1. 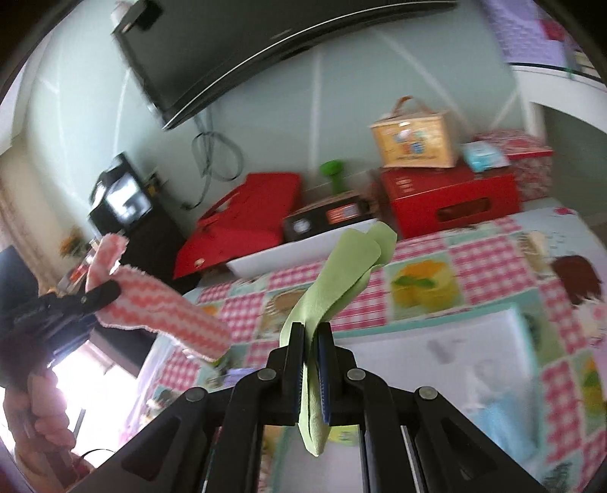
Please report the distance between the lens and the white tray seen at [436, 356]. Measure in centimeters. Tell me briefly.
24.0 centimeters, roughly.
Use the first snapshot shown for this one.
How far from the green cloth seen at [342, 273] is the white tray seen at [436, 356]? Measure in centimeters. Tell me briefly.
Straight line: 21.1 centimeters.
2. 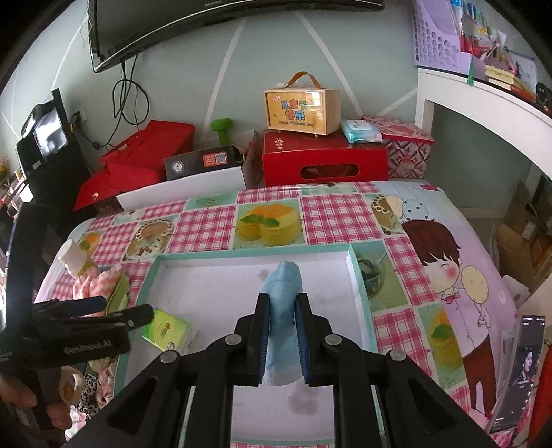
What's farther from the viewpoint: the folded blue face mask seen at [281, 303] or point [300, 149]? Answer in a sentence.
Point [300, 149] is farther.
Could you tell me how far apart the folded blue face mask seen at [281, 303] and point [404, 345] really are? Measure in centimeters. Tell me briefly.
approx 18.0 centimeters
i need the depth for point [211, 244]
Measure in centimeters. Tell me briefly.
Maybe 33.9 centimeters.
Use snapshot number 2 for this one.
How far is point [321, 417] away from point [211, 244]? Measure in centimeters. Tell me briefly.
approx 29.5 centimeters
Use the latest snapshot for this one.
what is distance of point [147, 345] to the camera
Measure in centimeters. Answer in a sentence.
Point [147, 345] sits about 21.7 centimeters away.
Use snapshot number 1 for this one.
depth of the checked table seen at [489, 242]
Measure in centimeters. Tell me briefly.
Approximately 31.1 centimeters.
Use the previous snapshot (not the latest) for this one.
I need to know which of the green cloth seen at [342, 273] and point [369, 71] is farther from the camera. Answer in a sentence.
That would be point [369, 71].
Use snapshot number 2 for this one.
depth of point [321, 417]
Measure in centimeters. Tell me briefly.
Around 15.2 centimeters.
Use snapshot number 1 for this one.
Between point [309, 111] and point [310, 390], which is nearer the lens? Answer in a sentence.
Point [310, 390] is closest.
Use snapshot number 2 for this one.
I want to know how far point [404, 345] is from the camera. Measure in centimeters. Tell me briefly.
Roughly 19.1 centimeters.
